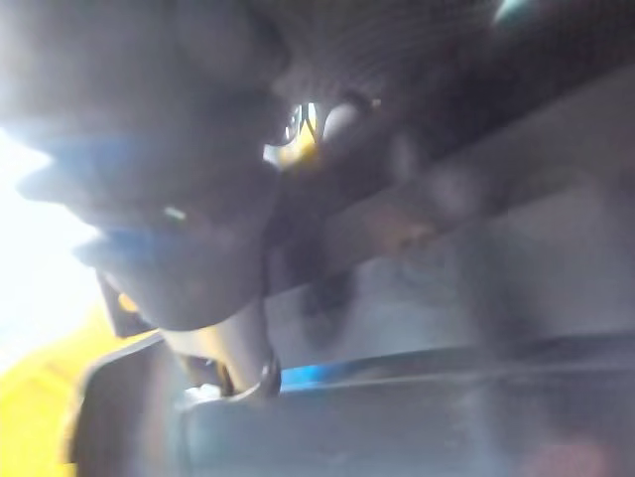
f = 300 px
The range from the camera to the spot at [157, 203] is 0.063 m.
Along the camera's viewing axis, the spot at [444, 389] is 0.130 m out.
The z-distance from the camera to the spot at [467, 61] is 0.103 m.
From the viewpoint of this photo, the spot at [617, 270] is 0.095 m away.
From the lens, the spot at [514, 285] is about 0.118 m away.
distance from the spot at [514, 285] to the spot at [612, 15] is roughly 0.093 m
